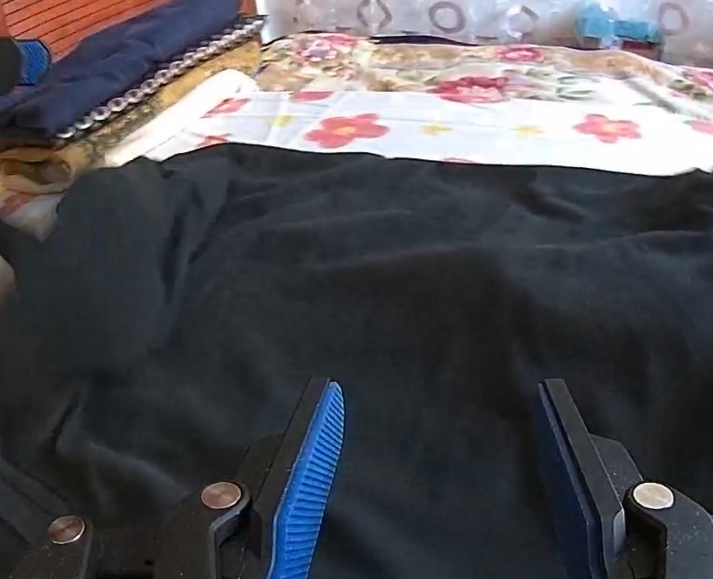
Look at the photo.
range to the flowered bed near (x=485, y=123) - 0.36 m.
